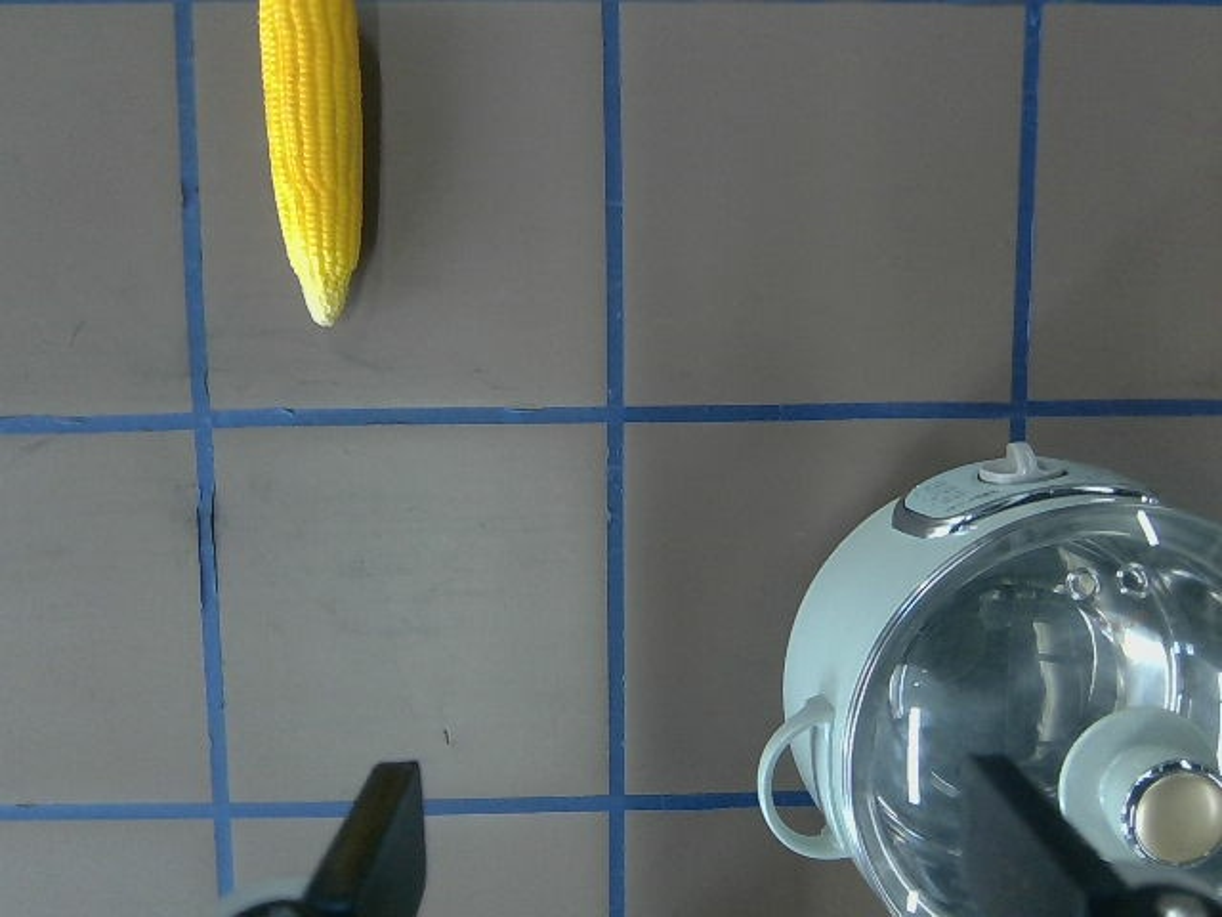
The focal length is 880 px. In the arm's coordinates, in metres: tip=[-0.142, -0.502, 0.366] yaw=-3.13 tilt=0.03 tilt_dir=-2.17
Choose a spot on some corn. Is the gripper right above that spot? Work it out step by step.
Corn: at (308, 37)
Where the gripper would land: (626, 509)
Gap right in the image ≈ -0.164 m
Gap up in the image ≈ 0.255 m
Image right, in the arm's axes = (cos(yaw), sin(yaw)) = (cos(-3.13), sin(-3.13)) = (-1.000, -0.012)
Image up, in the arm's axes = (-sin(yaw), cos(yaw)) = (0.012, -1.000)
Move = gap right × image right + gap up × image up = -0.164 × (-1.000, -0.012) + 0.255 × (0.012, -1.000) = (0.167, -0.253) m
Goal = tip + move = (-0.142, -0.502) + (0.167, -0.253) = (0.025, -0.755) m
Length of the move = √(0.167² + (-0.253)²) = 0.303 m
Lined up (within 0.02 m)? 0.303 ≥ 0.02, so no
